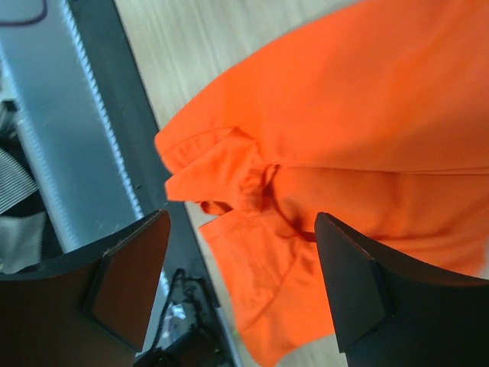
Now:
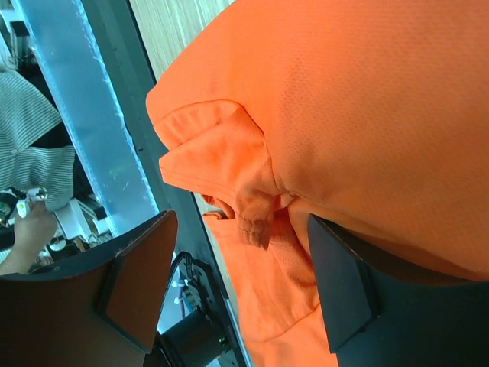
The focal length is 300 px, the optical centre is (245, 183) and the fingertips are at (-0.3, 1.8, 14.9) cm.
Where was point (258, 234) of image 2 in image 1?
[254, 201]
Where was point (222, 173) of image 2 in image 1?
[220, 178]
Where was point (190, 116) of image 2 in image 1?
[193, 144]
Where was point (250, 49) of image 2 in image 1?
[242, 92]
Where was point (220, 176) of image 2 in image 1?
[218, 181]
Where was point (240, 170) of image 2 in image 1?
[234, 171]
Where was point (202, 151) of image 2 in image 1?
[205, 164]
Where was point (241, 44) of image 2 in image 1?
[235, 91]
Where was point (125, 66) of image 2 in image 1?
[131, 122]
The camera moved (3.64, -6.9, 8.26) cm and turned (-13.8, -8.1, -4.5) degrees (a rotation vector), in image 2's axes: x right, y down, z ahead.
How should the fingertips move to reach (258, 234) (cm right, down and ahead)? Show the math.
In image 1: (254, 201)
Lens distortion: small
Without the rotation = (254, 201) rotated by (13.8, 8.1, 4.5) degrees = (299, 130)
Disparity in y = 130 - 234 = -104 px
Pixels from centre = 130 - 183 = -53 px
Depth = (focal length * move down - pixels from centre * move ahead) / disparity = (300 * (-6.9) - (-53) * 8.26) / (-104) = (-2070 - (-437.78)) / (-104) = -1632.22 / (-104) = 15.7 cm
Right of the camera = (x - centre x) * depth / focal length = (258 - 245) * 15.7 / 300 = 0.7 cm
Down from the camera = (y - centre y) * depth / focal length = (234 - 183) * 15.7 / 300 = 2.7 cm
Offset = (right, down, depth) - fingertips = (0.7, 2.7, 15.7) - (-0.3, 1.8, 14.9) = (1.0, 0.9, 0.8) cm
Between the fingers? maybe
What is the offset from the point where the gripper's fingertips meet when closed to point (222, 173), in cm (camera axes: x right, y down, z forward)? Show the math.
In image 1: (220, 178)
Lens distortion: small
Without the rotation = (220, 178) rotated by (13.8, 8.1, 4.5) degrees = (266, 104)
Disparity in y = 104 - 173 = -69 px
Pixels from centre = 104 - 183 = -79 px
Depth = (focal length * move down - pixels from centre * move ahead) / disparity = (300 * (-6.9) - (-79) * 8.26) / (-69) = (-2070 - (-652.54)) / (-69) = -1417.46 / (-69) = 20.5 cm
Right of the camera = (x - centre x) * depth / focal length = (222 - 245) * 20.5 / 300 = -1.6 cm
Down from the camera = (y - centre y) * depth / focal length = (173 - 183) * 20.5 / 300 = -0.7 cm
Offset = (right, down, depth) - fingertips = (-1.6, -0.7, 20.5) - (-0.3, 1.8, 14.9) = (-1.3, -2.5, 5.6) cm
Between the fingers? no
